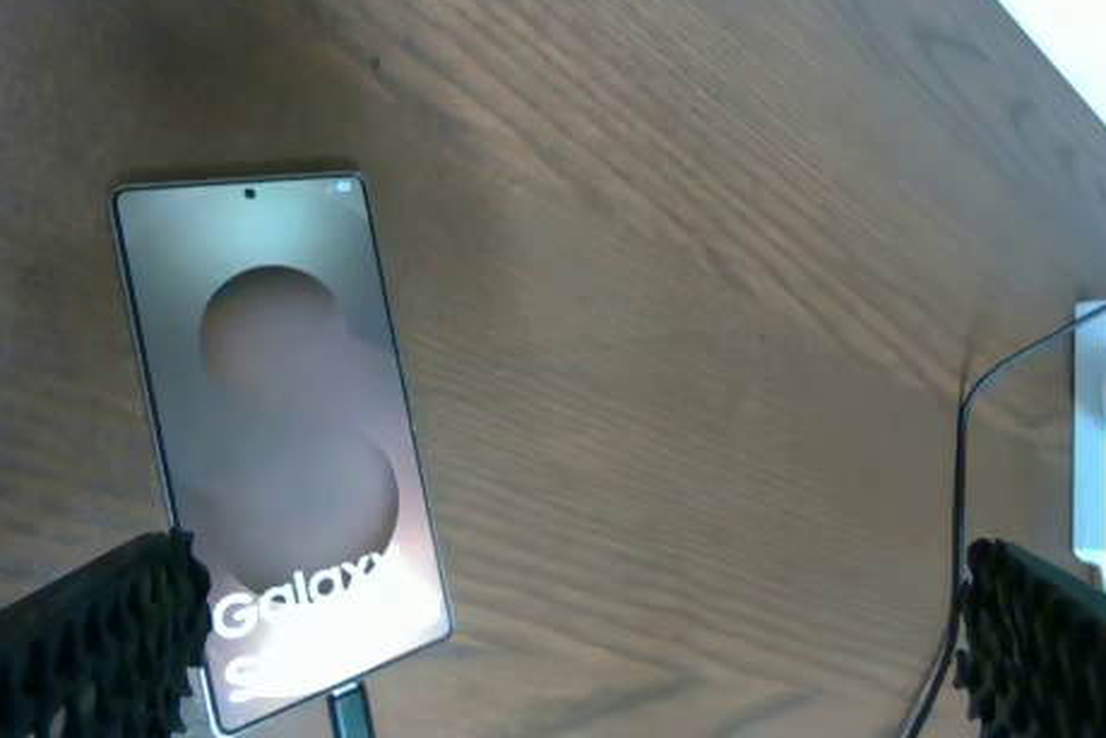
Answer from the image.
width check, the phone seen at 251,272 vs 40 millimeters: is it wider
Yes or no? Yes.
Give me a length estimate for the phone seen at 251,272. The span of the phone seen at 251,272 along its longest direction is 159 millimeters.
